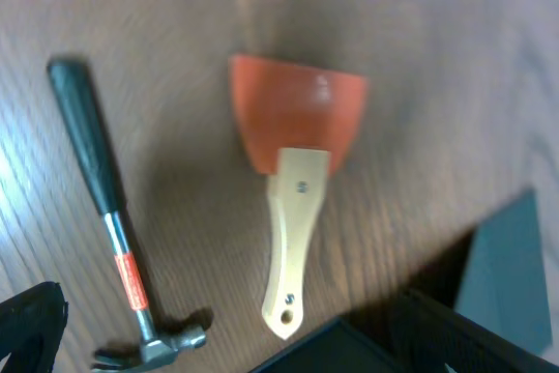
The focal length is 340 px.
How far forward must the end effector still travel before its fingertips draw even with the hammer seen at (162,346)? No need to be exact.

about 7 centimeters

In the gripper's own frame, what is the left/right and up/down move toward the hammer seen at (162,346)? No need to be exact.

left by 4 centimeters, down by 10 centimeters

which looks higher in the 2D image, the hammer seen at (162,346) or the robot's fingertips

the robot's fingertips

